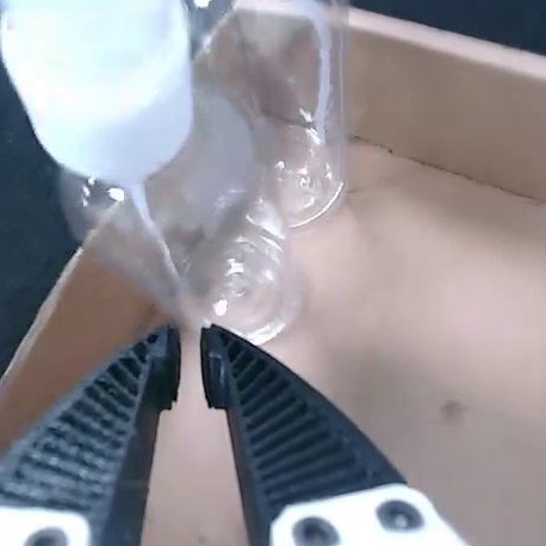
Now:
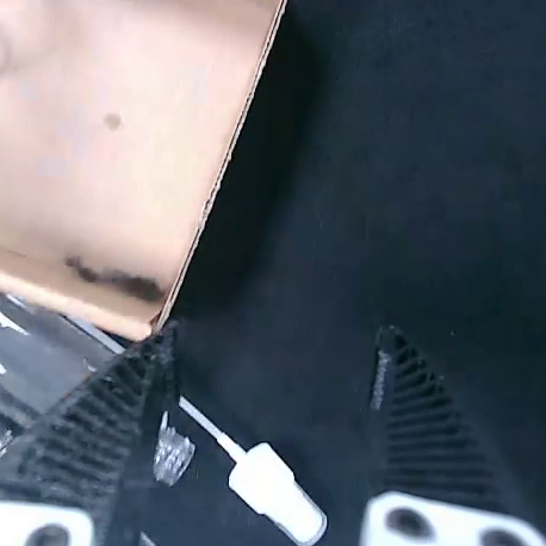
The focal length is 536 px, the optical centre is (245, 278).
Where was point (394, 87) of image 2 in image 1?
out of view
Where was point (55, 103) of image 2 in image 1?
[365, 373]
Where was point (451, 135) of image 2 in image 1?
out of view
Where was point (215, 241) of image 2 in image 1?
out of view
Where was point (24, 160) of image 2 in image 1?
hidden
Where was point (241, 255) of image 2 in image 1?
out of view
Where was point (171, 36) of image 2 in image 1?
[536, 290]
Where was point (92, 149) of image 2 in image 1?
[418, 447]
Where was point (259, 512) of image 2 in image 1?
out of view
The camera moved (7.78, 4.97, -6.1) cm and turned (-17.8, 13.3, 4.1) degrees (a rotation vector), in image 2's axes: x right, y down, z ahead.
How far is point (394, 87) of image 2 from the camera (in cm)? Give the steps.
In image 1: out of view, so can't triangulate
Estimated depth ≈ 23.6 cm
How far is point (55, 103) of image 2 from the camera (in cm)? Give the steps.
In image 1: (365, 373)
Lens distortion: small
With the camera's turn undone = (365, 373) rotated by (17.8, -13.3, -4.1) degrees = (238, 200)
Shift in x = 238 - 55 = 183 px
Pixels from centre = 238 - 245 = -7 px
Depth = (focal length × move right - pixels from centre × move ahead) / shift = (536 × 7.78 - (-7) × (-6.1)) / 183 = (4170.08 - 42.7) / 183 = 4127.38 / 183 = 22.6 cm
